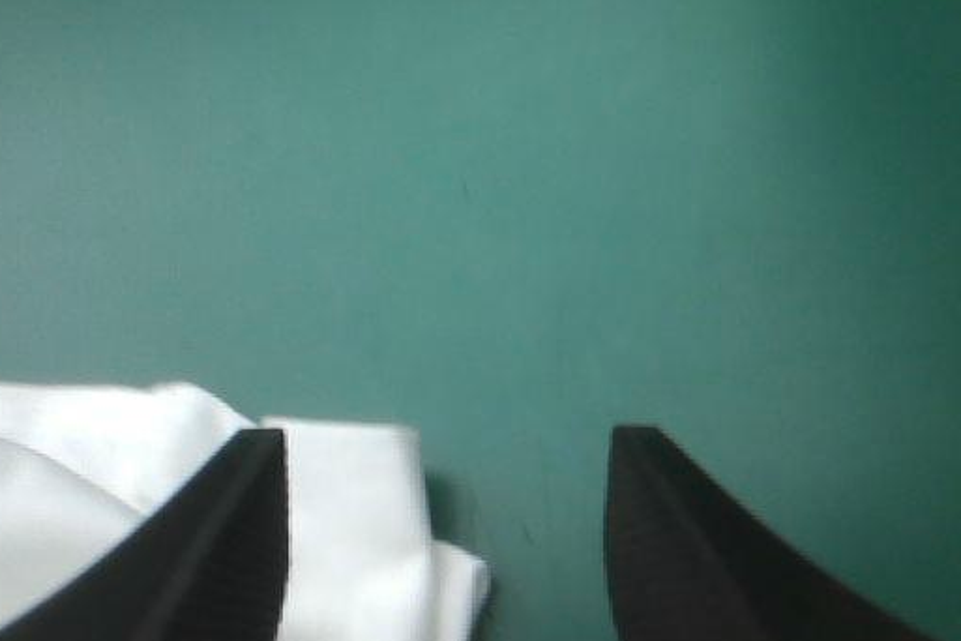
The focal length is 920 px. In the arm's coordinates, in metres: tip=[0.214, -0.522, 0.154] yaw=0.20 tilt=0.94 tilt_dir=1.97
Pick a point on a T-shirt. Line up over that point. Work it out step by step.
T-shirt: at (360, 578)
Where the gripper would land: (558, 598)
Error right in the picture ≈ -0.033 m
Error up in the picture ≈ 0.003 m
Picture right, in the arm's axes = (cos(yaw), sin(yaw)) = (cos(0.20), sin(0.20)) = (0.980, 0.199)
Picture up, in the arm's axes = (-sin(yaw), cos(yaw)) = (-0.199, 0.980)
Move = error right · picture right + error up · picture up = -0.033 · (0.980, 0.199) + 0.003 · (-0.199, 0.980) = (-0.033, -0.004) m
Goal = tip + move = (0.214, -0.522) + (-0.033, -0.004) = (0.181, -0.526) m
Length of the move = √((-0.033)² + (-0.004)²) = 0.033 m
Lined up before the move (within 0.02 m)? 0.033 ≥ 0.02, so no
